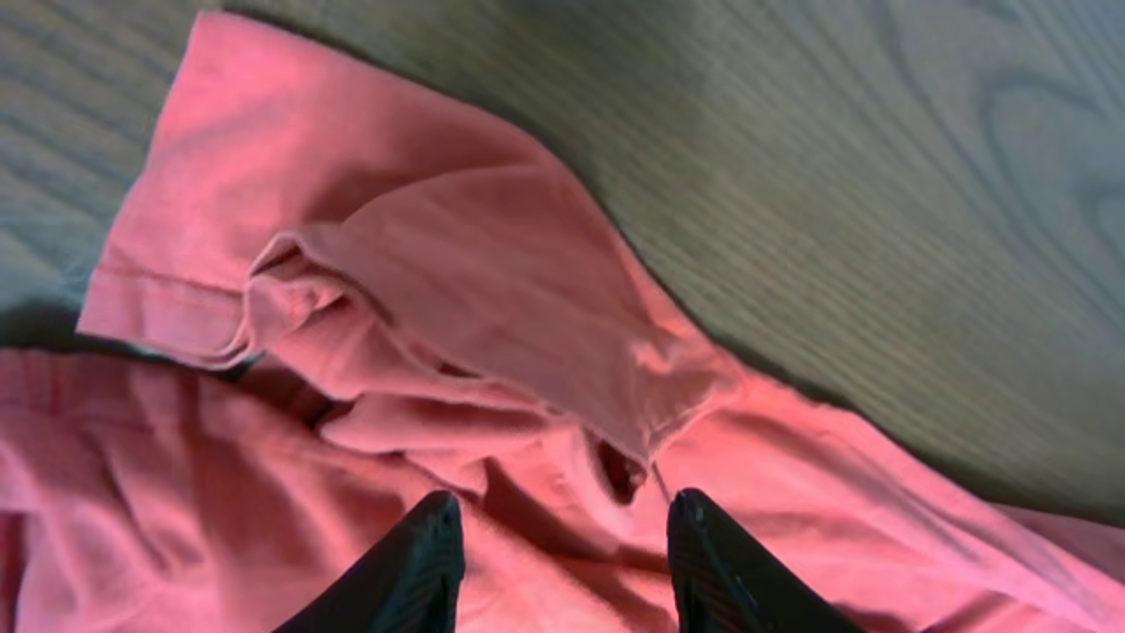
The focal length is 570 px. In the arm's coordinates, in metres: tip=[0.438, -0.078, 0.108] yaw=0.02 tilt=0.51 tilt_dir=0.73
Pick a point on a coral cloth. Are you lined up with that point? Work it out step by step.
Coral cloth: pixel (361, 245)
Spot straight below the gripper: (458, 396)
Error right in the picture ≈ -0.025 m
Error up in the picture ≈ 0.045 m
Picture right, in the arm's axes = (cos(yaw), sin(yaw)) = (cos(0.02), sin(0.02)) = (1.000, 0.020)
Picture up, in the arm's axes = (-sin(yaw), cos(yaw)) = (-0.020, 1.000)
Move = error right * picture right + error up * picture up = -0.025 * (1.000, 0.020) + 0.045 * (-0.020, 1.000) = (-0.026, 0.044) m
New position = tip + move = (0.438, -0.078) + (-0.026, 0.044) = (0.412, -0.034) m
Distance to move = sqrt((-0.026)^2 + 0.044^2) = 0.051 m
Lined up (within 0.02 m)? 0.051 >= 0.02, so no
